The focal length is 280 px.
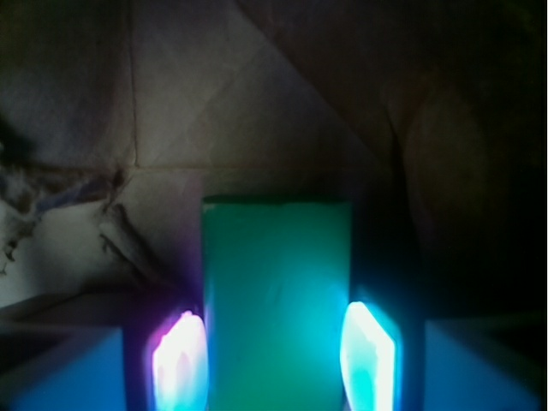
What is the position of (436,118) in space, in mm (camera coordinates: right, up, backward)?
(45, 23, -70)

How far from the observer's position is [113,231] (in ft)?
0.21

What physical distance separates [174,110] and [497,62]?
0.284 feet

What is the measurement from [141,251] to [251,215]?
2.8 centimetres

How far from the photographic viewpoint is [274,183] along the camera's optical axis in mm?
67

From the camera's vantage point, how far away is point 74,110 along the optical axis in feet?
0.19

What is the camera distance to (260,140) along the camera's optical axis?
0.07m

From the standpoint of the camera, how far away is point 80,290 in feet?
0.21

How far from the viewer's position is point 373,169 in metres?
0.07

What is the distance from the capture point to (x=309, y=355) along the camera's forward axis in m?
0.07

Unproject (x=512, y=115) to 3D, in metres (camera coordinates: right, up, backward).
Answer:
(0.071, 0.027, -0.073)

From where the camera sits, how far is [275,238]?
0.06 meters

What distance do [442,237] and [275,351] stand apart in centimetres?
5.3

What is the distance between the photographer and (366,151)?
0.227 feet

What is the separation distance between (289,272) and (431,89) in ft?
0.19

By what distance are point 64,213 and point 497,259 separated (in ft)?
0.38

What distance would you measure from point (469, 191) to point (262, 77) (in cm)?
6.2

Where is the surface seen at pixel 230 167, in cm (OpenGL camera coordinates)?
(-0.7, 1.0, -6.5)
